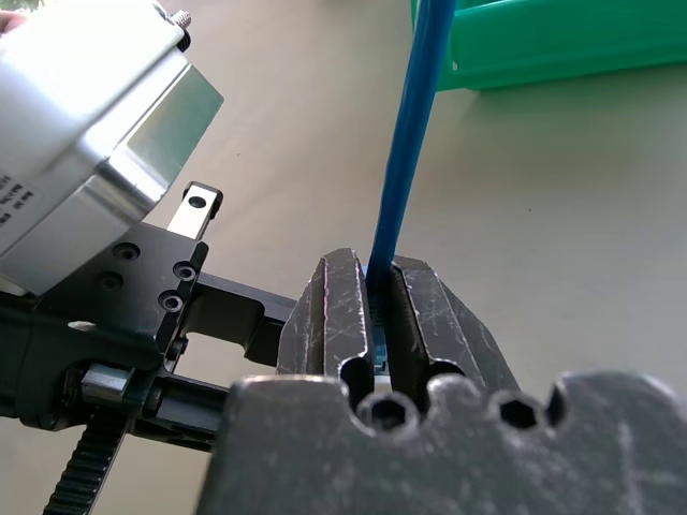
- Tell me how far into the scene the spot at (672, 150) sits, measured from the camera.
- 13.2 centimeters.
- What is the distance between the spot at (205, 410) and the spot at (651, 235), measured point to point?
- 13.4 centimeters.
- What's the depth to the spot at (108, 413)?
- 10.1 centimeters.
- How far is the spot at (417, 279) from me, looking through this camera?
- 8.2 centimeters.
- Quick one: depth of the spot at (404, 208)?
- 7.7 centimeters.
- Distance of the spot at (205, 410) from the lens?
- 10.7 centimeters.
